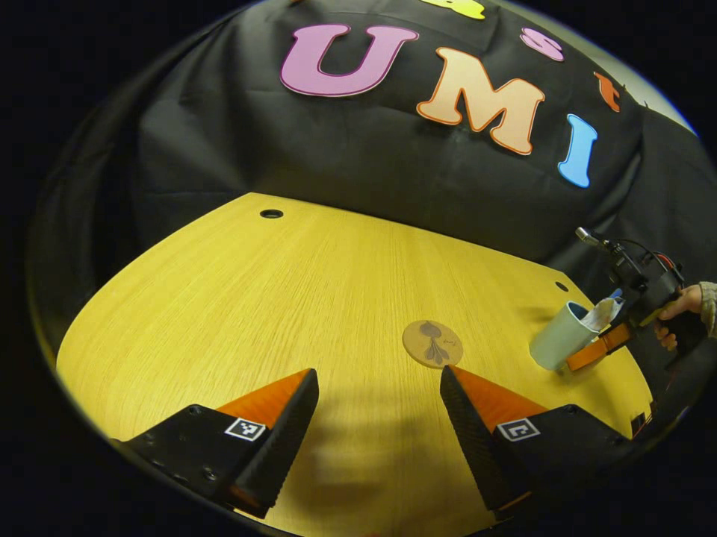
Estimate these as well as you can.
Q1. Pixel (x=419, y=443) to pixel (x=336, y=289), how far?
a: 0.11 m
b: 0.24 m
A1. b

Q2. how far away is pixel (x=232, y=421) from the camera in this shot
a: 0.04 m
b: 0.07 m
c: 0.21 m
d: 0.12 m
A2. b

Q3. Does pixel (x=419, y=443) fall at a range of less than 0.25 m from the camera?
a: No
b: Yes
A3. b

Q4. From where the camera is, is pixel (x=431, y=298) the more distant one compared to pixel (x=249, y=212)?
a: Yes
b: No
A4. b

